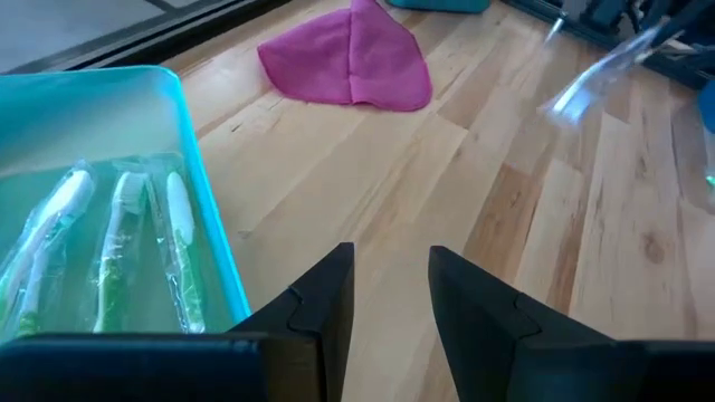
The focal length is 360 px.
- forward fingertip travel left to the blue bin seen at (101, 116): 15 centimetres
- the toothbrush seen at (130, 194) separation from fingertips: 20 centimetres
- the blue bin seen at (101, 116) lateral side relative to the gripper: left
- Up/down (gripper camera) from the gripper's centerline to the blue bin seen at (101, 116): up
